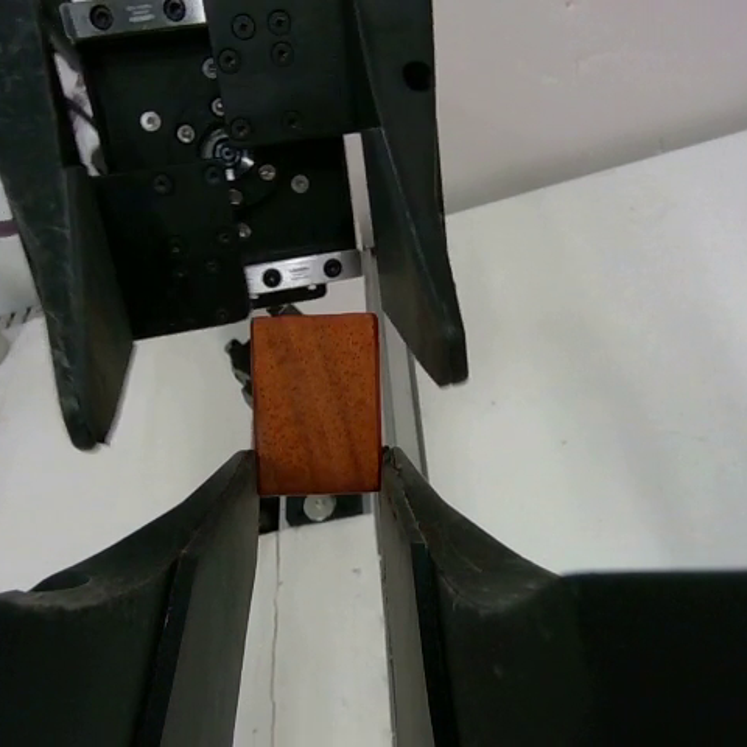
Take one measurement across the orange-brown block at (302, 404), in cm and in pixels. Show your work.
Physical size ≈ 2.9 cm
Edge pixels: (254, 406), (379, 402)
Size in pixels = √((379 − 254)² + (406 − 402)²) = 125 px
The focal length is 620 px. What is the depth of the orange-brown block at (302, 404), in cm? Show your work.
Distance = focal length × physical size / size in pixels = 620 × 2.9 / 125 = 14.4 cm
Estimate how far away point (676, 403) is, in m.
0.488
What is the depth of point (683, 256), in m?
0.571
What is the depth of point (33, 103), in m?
0.142
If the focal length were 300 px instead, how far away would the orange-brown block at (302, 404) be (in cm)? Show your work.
Distance = focal length × physical size / size in pixels = 300 × 2.9 / 125 = 7.0 cm
